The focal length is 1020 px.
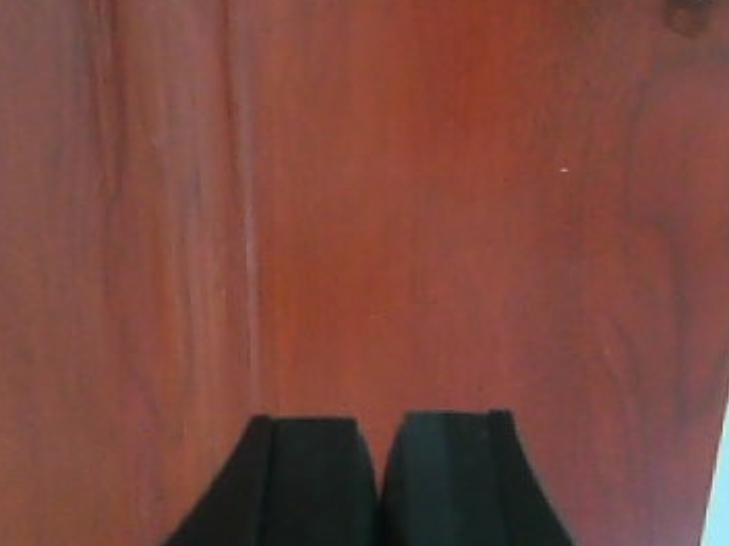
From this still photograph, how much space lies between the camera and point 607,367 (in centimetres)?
52.3

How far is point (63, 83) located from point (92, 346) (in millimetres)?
134

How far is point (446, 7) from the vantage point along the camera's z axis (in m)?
0.42

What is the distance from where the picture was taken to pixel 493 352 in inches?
20.31

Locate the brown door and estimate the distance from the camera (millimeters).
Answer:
[257, 129], 439 millimeters

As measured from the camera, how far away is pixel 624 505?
57.7 cm

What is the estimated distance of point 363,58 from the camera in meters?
0.43

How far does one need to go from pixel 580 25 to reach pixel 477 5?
1.82 inches

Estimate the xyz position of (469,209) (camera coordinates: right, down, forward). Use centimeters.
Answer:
(5.0, -3.0, 48.6)

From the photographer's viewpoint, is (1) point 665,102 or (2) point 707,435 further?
(2) point 707,435

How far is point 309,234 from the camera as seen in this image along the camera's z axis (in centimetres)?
48.8

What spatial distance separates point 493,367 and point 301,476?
43.1cm

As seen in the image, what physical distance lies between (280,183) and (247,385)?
100mm

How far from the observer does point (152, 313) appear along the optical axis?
48.6cm

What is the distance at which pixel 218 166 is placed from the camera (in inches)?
18.06

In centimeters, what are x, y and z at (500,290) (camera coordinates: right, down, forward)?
(6.7, 0.8, 50.1)
